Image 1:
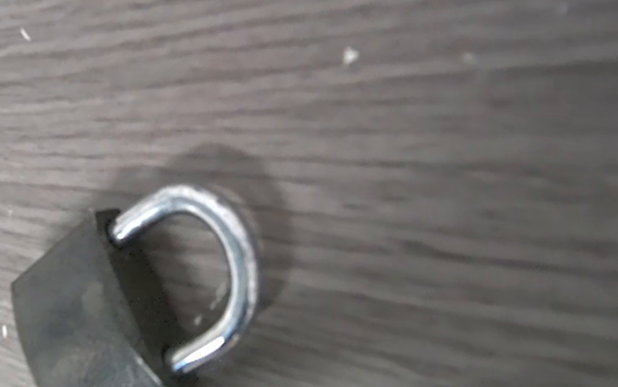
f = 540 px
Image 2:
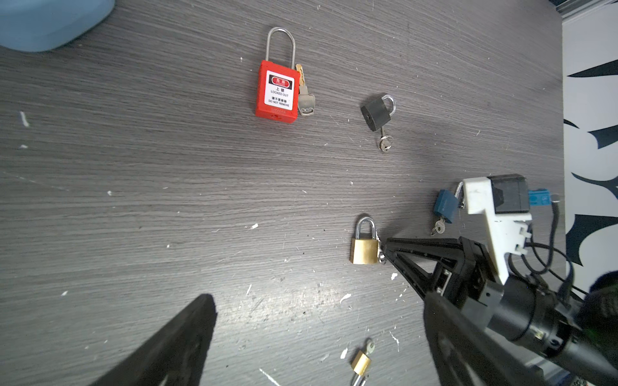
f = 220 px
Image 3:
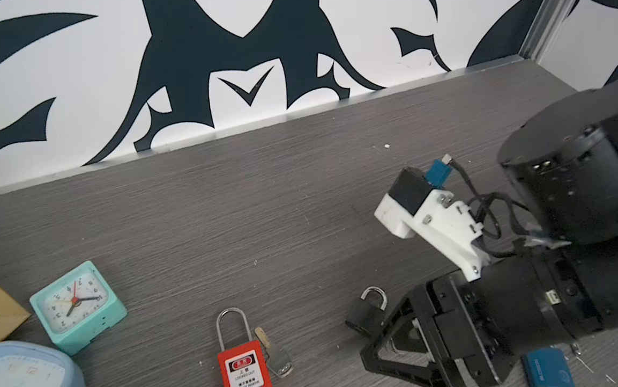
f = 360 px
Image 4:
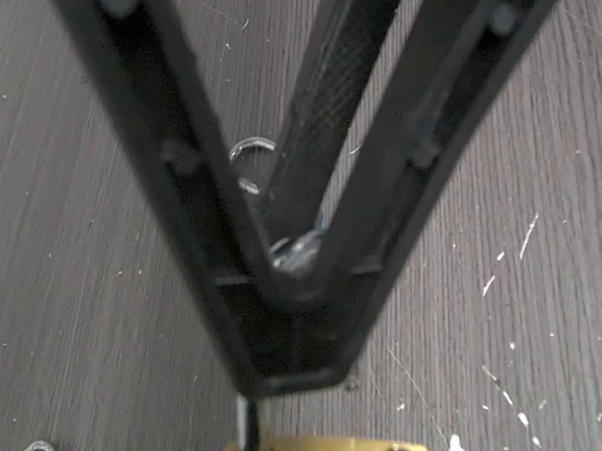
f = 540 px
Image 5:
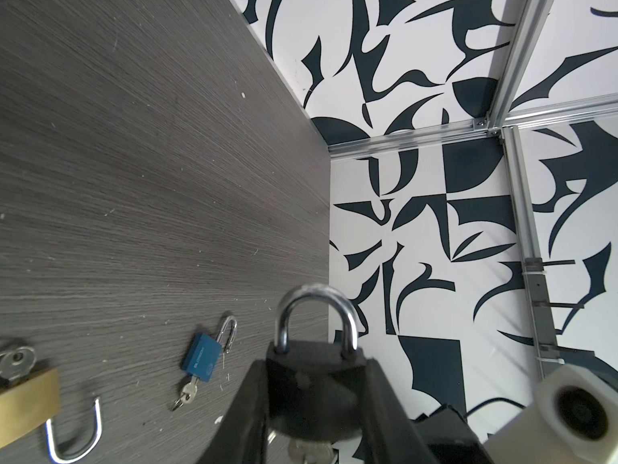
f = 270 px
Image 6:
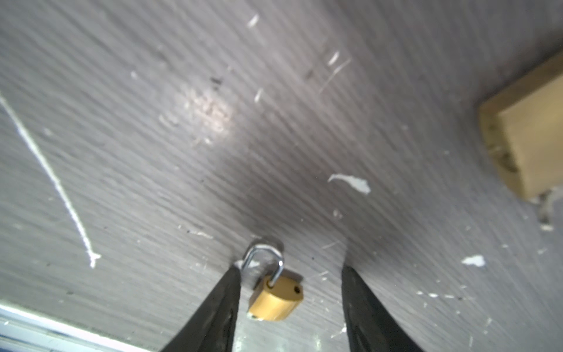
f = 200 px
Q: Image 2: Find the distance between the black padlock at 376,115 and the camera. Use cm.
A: roughly 26.5 cm
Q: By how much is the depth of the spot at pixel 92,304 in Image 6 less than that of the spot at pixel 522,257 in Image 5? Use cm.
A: 47.4 cm
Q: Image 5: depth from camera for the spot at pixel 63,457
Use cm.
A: roughly 18.4 cm
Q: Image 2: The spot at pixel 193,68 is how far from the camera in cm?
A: roughly 19.5 cm
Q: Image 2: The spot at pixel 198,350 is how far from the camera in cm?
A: roughly 8.6 cm
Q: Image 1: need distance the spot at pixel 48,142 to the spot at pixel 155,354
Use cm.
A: roughly 4.7 cm
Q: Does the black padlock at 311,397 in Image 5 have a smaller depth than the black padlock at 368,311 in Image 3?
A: yes
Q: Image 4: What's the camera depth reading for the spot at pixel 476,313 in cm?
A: roughly 23.2 cm
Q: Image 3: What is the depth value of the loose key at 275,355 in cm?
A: roughly 33.0 cm
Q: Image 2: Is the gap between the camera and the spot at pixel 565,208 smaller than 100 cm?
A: yes
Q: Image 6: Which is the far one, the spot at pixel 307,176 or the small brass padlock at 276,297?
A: the small brass padlock at 276,297
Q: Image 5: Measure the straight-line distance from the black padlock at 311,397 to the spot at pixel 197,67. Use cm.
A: roughly 34.2 cm
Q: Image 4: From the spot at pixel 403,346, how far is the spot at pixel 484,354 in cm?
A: roughly 3.4 cm
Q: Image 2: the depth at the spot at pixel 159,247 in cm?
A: roughly 18.2 cm
